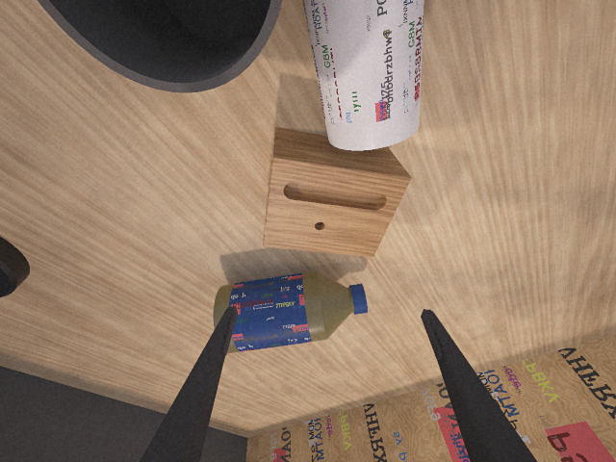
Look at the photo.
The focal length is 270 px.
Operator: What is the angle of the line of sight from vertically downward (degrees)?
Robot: approximately 40°
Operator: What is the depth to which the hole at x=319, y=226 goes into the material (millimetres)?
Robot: approximately 8 millimeters
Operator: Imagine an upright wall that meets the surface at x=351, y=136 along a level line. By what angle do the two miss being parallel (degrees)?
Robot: approximately 54°
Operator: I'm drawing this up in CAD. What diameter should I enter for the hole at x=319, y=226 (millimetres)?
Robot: approximately 8 millimeters
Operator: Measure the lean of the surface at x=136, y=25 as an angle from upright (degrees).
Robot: approximately 4°
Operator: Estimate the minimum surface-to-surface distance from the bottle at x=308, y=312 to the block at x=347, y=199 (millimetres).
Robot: approximately 56 millimeters
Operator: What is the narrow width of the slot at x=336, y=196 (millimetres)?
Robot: approximately 13 millimeters
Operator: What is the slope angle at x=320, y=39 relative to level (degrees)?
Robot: approximately 61°
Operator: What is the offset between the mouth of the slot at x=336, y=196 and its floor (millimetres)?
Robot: approximately 7 millimeters
